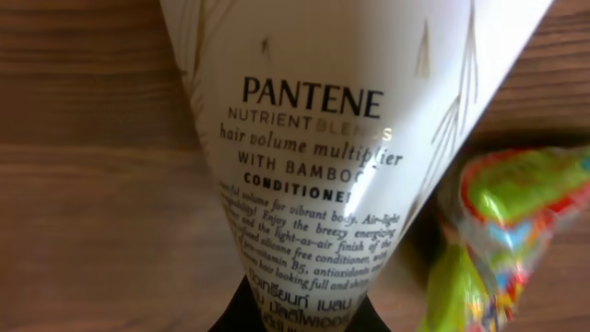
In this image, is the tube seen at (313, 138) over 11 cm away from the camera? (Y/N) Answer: N
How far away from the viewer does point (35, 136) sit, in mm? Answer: around 170 mm
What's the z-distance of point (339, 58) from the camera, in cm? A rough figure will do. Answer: around 5 cm
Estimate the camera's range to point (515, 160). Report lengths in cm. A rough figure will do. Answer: around 15 cm
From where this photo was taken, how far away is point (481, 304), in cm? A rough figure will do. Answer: around 15 cm
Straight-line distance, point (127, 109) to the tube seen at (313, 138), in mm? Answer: around 151 mm
